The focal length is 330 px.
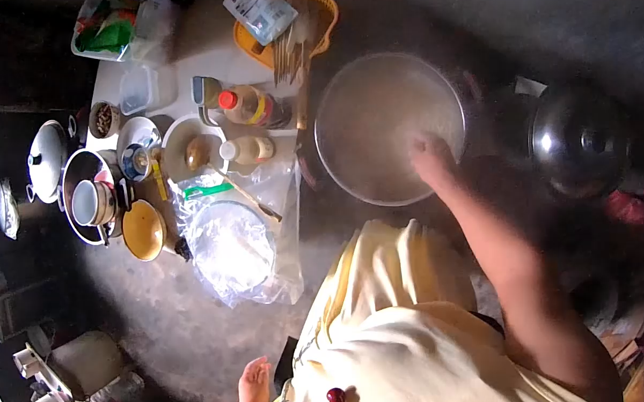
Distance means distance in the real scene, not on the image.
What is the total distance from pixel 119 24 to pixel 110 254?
152.7 centimetres

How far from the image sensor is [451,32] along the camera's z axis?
646 mm

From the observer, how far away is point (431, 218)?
39.14 inches

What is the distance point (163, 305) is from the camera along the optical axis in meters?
1.71

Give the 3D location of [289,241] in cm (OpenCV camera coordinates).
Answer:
(-7.9, 10.0, 79.8)

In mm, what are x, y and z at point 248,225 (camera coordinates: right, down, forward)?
(-168, 57, 748)

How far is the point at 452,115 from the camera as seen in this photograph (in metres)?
0.71

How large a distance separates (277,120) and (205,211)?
28.7 cm

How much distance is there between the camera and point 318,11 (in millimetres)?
660

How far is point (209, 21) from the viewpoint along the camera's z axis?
30.47 inches

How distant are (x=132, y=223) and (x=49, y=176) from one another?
58.4 cm

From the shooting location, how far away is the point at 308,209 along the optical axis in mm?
1521

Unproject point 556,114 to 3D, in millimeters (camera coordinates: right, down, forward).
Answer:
(536, -183, 590)

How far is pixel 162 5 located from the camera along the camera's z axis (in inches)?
27.18

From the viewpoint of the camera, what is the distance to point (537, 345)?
0.701 feet
